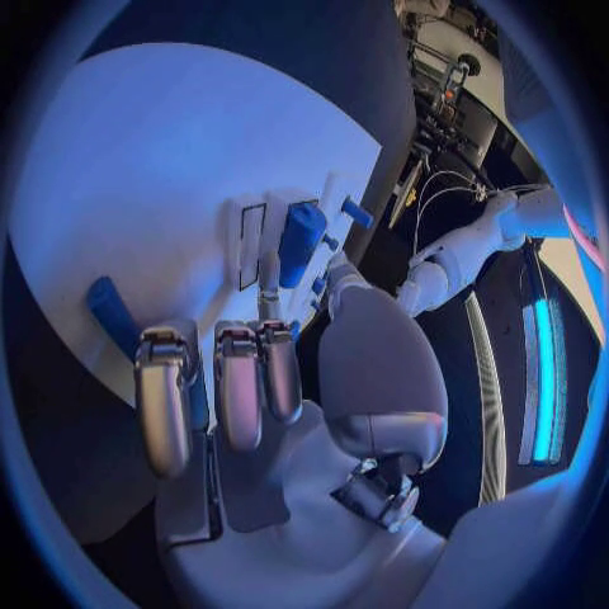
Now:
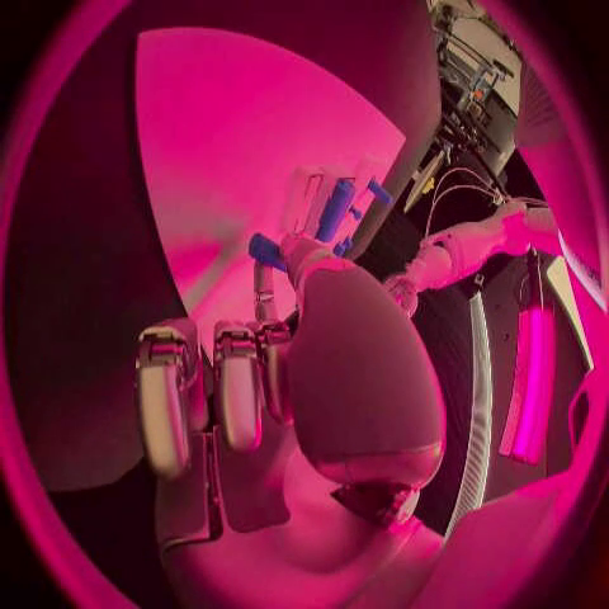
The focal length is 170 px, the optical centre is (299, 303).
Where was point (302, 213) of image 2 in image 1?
[247, 259]
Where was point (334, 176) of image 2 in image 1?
[284, 203]
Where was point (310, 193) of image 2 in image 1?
[250, 231]
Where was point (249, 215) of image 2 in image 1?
[169, 276]
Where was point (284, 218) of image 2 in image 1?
[227, 268]
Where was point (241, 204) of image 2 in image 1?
[153, 266]
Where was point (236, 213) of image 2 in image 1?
[150, 278]
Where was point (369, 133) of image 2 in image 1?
[333, 142]
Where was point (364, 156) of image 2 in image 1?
[331, 172]
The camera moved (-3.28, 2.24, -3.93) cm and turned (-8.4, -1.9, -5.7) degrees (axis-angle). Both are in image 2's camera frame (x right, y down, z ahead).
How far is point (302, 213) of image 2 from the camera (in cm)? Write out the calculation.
Match in image 1: (247, 259)
Lens distortion: too large to triangulate
Depth by eye ≈ 15.2 cm
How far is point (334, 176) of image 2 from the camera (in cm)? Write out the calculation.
Match in image 1: (284, 203)
Lens distortion: too large to triangulate
Depth by eye ≈ 13.7 cm
